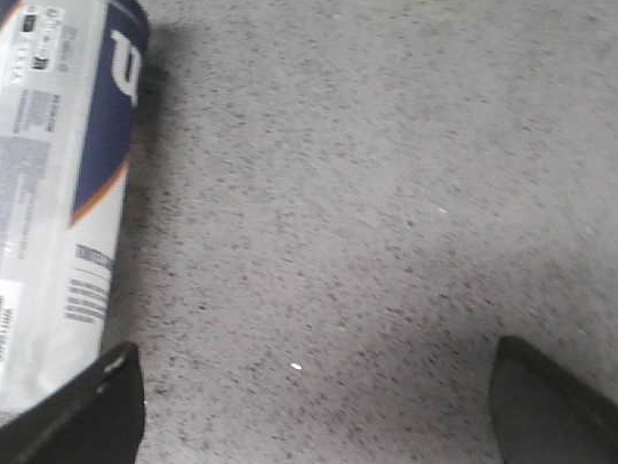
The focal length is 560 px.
**Estimate depth: the spot at <387, 130>. Give it in centimeters. Format: JSON**
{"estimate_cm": 33.1}

**How much further from the lens than the spot at <137, 426> is the spot at <217, 264> in centimeters? Format: JSON**
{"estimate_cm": 20.1}

**Say the depth of the spot at <545, 42>. Give it in centimeters. Format: JSON**
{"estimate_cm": 34.4}

**Between the spot at <583, 92> and the spot at <342, 89>, how far is it in centimeters? Format: JSON**
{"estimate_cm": 14.2}

**Checking: how far is the spot at <332, 28> from my camera right now in centimeters? Format: JSON**
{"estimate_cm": 35.8}

